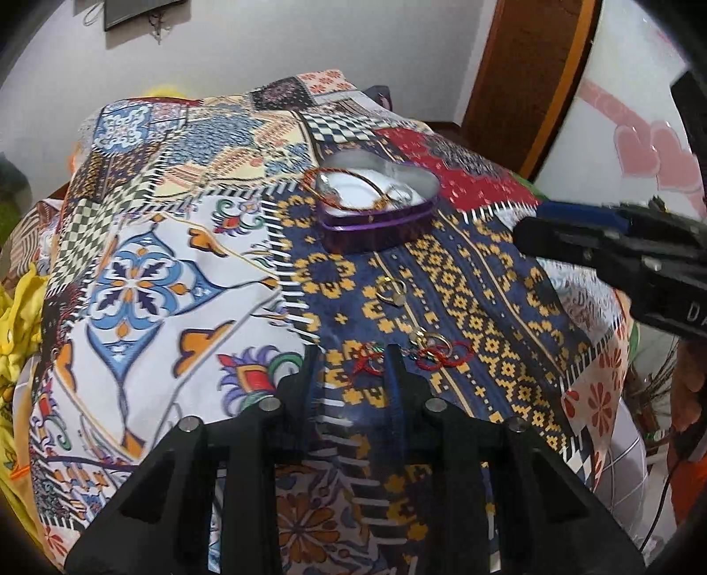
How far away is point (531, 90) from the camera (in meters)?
1.119

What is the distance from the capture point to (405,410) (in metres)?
0.078

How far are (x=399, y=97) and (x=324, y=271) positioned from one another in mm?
1814

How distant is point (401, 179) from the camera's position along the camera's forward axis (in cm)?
21.8

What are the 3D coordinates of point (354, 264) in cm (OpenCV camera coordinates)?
(0.0, -1.4, 18.4)

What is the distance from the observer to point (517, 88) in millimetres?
1206

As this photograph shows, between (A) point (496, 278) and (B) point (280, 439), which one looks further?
(A) point (496, 278)

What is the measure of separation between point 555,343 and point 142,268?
0.269 meters

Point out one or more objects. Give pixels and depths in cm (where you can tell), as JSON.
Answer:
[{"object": "patchwork bedspread", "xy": [177, 266], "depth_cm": 14.4}, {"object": "gold ring", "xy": [391, 292]}]

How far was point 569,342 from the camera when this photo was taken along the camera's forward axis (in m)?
0.145

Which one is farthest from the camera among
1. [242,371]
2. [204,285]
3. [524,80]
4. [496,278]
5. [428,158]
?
[524,80]

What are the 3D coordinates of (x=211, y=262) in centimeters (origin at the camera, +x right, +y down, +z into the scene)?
(-9.4, -1.5, 16.2)

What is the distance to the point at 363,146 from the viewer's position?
0.278 metres

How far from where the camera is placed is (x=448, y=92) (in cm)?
157.9

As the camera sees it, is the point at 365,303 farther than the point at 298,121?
No

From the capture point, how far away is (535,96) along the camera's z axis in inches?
44.22

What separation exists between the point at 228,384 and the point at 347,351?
6.4cm

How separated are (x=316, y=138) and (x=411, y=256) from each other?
0.190m
